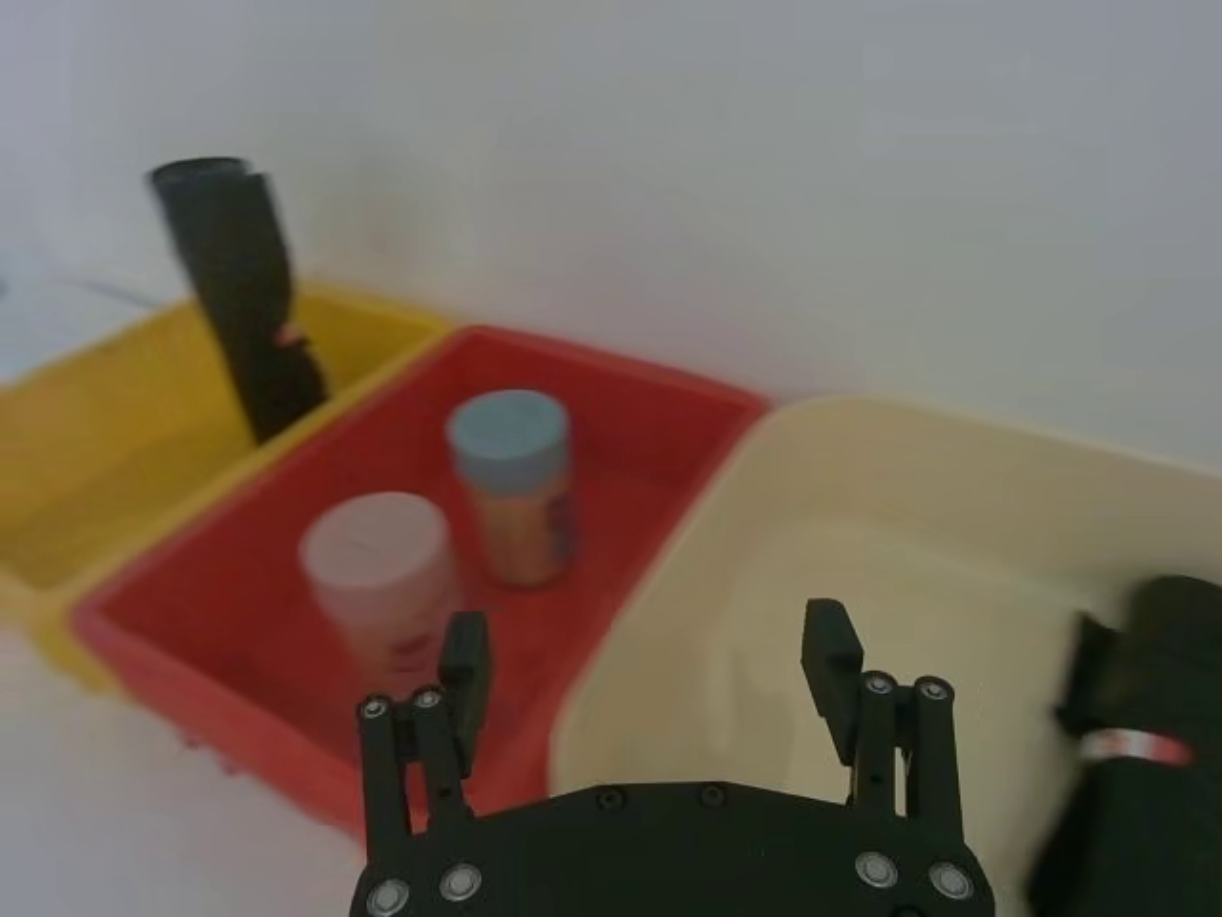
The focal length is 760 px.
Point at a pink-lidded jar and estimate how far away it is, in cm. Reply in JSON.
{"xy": [375, 553], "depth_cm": 26.4}
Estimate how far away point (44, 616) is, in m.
0.264
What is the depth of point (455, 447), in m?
0.314
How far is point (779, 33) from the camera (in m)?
0.289
